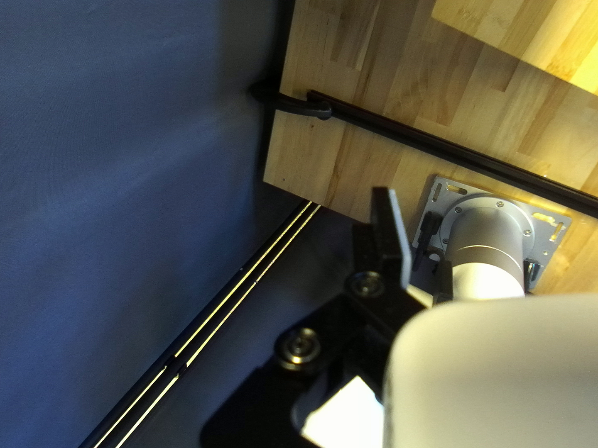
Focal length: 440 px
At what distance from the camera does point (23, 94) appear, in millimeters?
~317 mm
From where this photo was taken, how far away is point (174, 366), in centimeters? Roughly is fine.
~68 cm
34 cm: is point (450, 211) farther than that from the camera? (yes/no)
yes
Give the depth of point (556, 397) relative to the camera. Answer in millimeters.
~59 mm
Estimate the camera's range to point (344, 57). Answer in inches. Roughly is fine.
~23 in
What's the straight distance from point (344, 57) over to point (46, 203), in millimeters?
~389 mm
